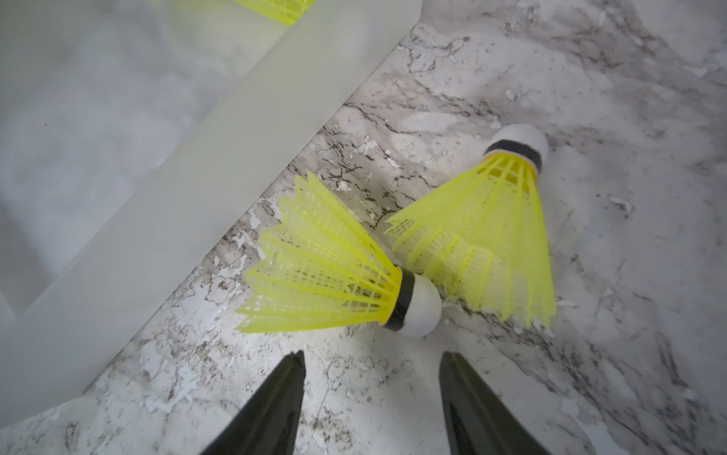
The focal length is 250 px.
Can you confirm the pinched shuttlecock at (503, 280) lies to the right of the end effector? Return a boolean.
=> true
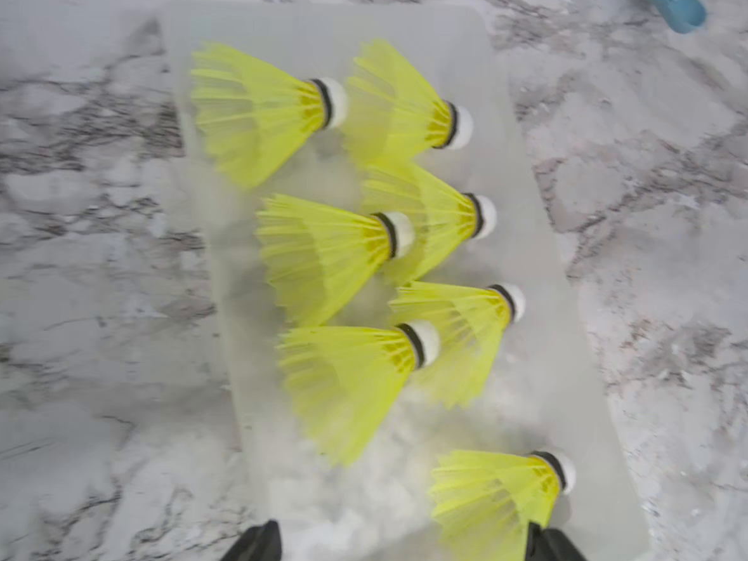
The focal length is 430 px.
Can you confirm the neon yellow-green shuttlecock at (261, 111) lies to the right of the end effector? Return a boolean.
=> false
